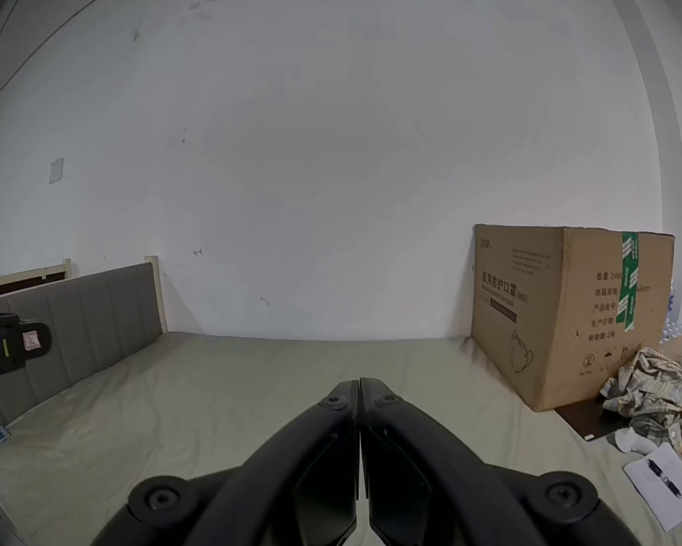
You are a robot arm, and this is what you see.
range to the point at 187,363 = 96 centimeters
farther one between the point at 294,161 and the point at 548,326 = The point at 294,161
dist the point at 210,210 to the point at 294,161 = 45 centimeters
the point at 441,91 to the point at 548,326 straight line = 104 centimeters
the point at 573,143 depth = 98 centimeters
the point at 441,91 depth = 102 centimeters
